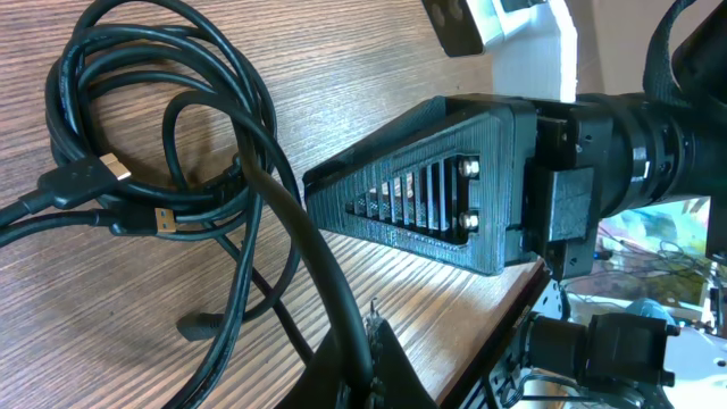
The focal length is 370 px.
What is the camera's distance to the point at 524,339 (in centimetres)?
43.9

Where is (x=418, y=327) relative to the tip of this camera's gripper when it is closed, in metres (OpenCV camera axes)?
(0.054, 0.085, 0.263)

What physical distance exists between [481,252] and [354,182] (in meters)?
0.055

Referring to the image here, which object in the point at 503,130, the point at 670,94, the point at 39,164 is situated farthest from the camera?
the point at 39,164

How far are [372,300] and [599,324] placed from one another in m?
0.251

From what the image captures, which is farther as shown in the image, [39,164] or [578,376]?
[578,376]

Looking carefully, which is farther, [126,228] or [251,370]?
[251,370]

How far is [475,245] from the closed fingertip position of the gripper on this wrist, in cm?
6.6

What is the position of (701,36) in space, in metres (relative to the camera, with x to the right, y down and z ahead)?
(0.128, -0.064, 0.138)

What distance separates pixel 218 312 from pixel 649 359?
37.9 cm

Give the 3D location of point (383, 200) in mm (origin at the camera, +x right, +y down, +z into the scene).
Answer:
(7, -2, 145)

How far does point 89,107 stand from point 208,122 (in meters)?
0.061

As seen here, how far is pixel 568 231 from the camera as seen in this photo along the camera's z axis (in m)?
0.130

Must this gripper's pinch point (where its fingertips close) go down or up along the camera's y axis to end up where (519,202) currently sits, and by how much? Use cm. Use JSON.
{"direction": "up", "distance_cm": 3.5}

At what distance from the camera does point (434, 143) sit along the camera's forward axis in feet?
0.433

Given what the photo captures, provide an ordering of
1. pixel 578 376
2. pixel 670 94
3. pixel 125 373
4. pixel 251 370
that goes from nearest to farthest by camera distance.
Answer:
pixel 670 94 → pixel 125 373 → pixel 251 370 → pixel 578 376

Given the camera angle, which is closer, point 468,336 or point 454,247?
point 454,247

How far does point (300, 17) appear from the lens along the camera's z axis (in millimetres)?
272

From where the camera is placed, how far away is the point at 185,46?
0.187m

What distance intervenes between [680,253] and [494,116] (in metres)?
2.505

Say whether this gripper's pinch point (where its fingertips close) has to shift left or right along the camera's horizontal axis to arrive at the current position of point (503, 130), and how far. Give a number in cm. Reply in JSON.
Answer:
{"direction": "right", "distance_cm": 4.9}

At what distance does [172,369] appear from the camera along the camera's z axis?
0.700 ft

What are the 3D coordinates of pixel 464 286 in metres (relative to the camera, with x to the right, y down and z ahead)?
(0.111, 0.090, 0.408)

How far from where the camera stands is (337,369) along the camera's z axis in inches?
2.60

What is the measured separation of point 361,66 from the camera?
1.021 ft

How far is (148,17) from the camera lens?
8.09 inches

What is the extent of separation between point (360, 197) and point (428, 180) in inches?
1.07
